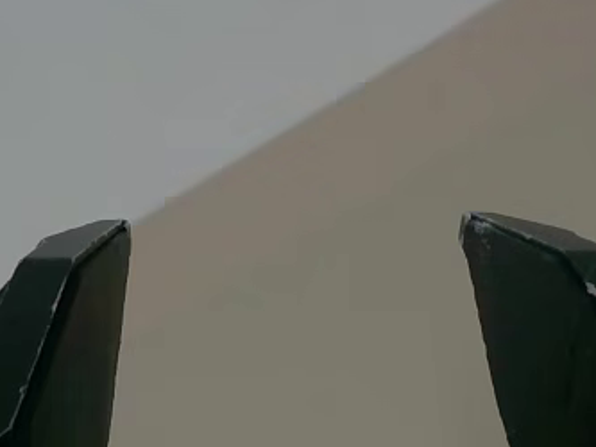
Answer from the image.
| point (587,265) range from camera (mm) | 79 |
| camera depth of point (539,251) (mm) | 84 |
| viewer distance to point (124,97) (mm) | 588 |
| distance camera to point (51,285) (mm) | 71 |
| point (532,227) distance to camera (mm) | 93 |
